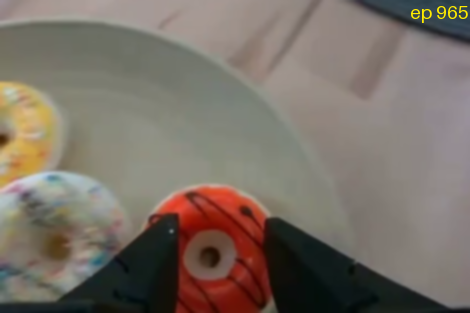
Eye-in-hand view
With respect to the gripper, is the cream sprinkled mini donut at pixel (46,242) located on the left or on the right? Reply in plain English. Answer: To grasp the cream sprinkled mini donut at pixel (46,242), the jaws have to slide left.
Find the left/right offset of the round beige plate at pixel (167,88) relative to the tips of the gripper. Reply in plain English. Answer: The off-center distance of the round beige plate at pixel (167,88) from the gripper centerline is 2.1 cm left.
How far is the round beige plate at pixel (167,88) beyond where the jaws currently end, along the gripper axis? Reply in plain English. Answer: The approach-axis offset between the TCP and the round beige plate at pixel (167,88) is 5.8 cm.
